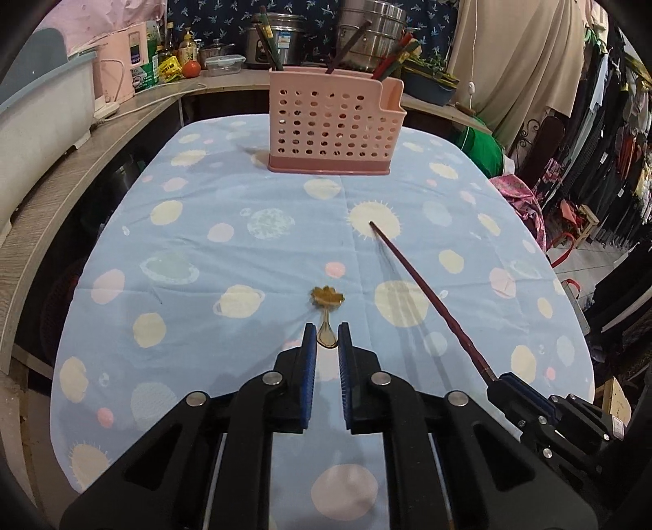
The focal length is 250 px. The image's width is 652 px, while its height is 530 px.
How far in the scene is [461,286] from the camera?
247 millimetres

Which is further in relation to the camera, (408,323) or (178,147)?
(178,147)

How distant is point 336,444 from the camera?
146 mm

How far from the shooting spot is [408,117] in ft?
2.607

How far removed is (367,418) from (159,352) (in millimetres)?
182

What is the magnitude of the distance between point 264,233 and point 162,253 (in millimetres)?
115

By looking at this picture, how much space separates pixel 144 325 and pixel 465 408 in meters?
0.236

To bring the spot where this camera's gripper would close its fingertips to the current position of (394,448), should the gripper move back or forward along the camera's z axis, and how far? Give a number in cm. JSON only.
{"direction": "back", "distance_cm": 8.1}

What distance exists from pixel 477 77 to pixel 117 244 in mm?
1561

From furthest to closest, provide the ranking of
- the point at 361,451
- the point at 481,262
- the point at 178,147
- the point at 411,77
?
the point at 411,77 → the point at 178,147 → the point at 481,262 → the point at 361,451

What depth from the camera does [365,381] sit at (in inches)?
3.25

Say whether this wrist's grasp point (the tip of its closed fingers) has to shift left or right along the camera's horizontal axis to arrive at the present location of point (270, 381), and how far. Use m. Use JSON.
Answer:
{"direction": "left", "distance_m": 0.019}

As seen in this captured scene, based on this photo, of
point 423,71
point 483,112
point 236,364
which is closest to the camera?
point 236,364

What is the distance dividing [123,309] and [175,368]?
8.6 centimetres

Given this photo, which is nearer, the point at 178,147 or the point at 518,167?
the point at 178,147

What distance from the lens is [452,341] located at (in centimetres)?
20.7

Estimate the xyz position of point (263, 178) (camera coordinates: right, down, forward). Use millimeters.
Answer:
(-86, -117, 320)

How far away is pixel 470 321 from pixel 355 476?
0.182 metres

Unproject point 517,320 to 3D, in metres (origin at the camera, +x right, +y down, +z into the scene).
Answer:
(0.224, 0.066, 0.227)

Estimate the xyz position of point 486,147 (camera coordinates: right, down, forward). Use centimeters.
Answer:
(72.5, -53.1, 87.7)

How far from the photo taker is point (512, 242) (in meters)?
0.316

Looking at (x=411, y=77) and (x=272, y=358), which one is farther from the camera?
(x=411, y=77)

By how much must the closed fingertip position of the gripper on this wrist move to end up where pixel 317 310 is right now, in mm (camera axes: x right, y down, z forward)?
(-8, 5, 82)

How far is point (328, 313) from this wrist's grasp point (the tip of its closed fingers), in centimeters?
8.2

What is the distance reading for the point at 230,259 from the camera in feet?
0.762

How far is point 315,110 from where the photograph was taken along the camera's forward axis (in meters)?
0.270

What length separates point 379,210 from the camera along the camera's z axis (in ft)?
1.001
